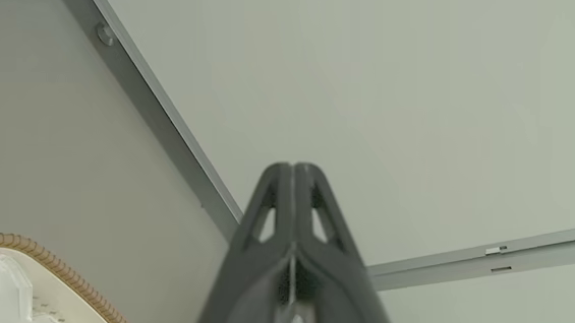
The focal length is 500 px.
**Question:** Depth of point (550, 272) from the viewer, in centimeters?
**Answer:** 90.1 centimeters

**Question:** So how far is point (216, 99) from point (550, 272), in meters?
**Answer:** 0.681 meters

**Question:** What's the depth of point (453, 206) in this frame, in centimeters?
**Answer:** 85.0 centimeters

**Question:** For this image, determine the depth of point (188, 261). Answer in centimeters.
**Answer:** 88.2 centimeters

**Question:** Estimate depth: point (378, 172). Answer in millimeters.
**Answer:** 834 millimeters

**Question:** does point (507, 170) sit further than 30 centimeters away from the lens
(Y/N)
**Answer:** Y

